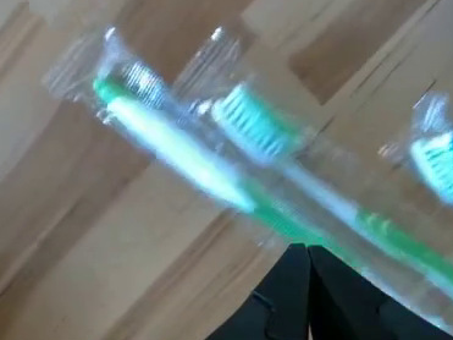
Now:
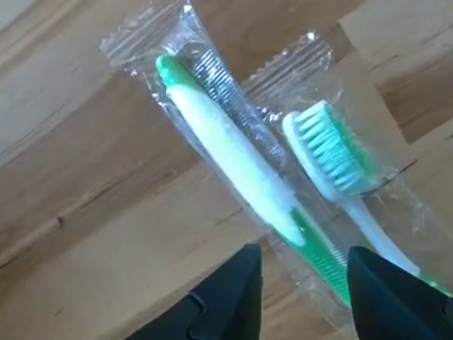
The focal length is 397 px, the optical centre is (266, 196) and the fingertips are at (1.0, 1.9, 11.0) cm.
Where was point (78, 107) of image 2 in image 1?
[36, 138]
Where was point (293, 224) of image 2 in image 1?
[243, 194]
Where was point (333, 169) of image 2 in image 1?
[262, 139]
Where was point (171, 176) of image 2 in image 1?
[131, 180]
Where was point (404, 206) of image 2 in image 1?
[333, 157]
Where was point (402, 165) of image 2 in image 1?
[321, 124]
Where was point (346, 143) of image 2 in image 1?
[266, 115]
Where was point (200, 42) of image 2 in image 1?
[126, 59]
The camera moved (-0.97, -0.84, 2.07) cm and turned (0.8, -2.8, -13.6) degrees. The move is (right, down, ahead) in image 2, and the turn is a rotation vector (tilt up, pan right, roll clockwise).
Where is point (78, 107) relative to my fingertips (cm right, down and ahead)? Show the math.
In image 1: (36, 138)
Lens distortion: small
Without the rotation = (36, 138) rotated by (-0.8, 2.8, 13.6) degrees = (80, 96)
Disparity in y = 96 - 107 = -11 px
Pixels from centre = 96 - 196 = -100 px
Depth = (focal length * move down - pixels from centre * move ahead) / disparity = (397 * (-0.84) - (-100) * 2.07) / (-11) = (-333.48 - (-207)) / (-11) = -126.48 / (-11) = 11.5 cm
Right of the camera = (x - centre x) * depth / focal length = (78 - 266) * 11.5 / 397 = -5.4 cm
Down from the camera = (y - centre y) * depth / focal length = (107 - 196) * 11.5 / 397 = -2.6 cm
Offset = (right, down, depth) - fingertips = (-5.4, -2.6, 11.5) - (1.0, 1.9, 11.0) = (-6.4, -4.5, 0.5) cm
Between the fingers? no
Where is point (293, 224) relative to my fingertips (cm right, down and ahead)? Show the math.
In image 1: (243, 194)
Lens distortion: small
Without the rotation = (243, 194) rotated by (-0.8, 2.8, 13.6) degrees = (263, 196)
Disparity in x = 263 - 293 = -30 px
Pixels from centre = 263 - 266 = -3 px
Depth = (focal length * move right - pixels from centre * move ahead) / disparity = (397 * (-0.97) - (-3) * 2.07) / (-30) = (-385.09 - (-6.21)) / (-30) = -378.88 / (-30) = 12.6 cm
Right of the camera = (x - centre x) * depth / focal length = (293 - 266) * 12.6 / 397 = 0.9 cm
Down from the camera = (y - centre y) * depth / focal length = (224 - 196) * 12.6 / 397 = 0.9 cm
Offset = (right, down, depth) - fingertips = (0.9, 0.9, 12.6) - (1.0, 1.9, 11.0) = (-0.1, -1.0, 1.6) cm
Between the fingers? no
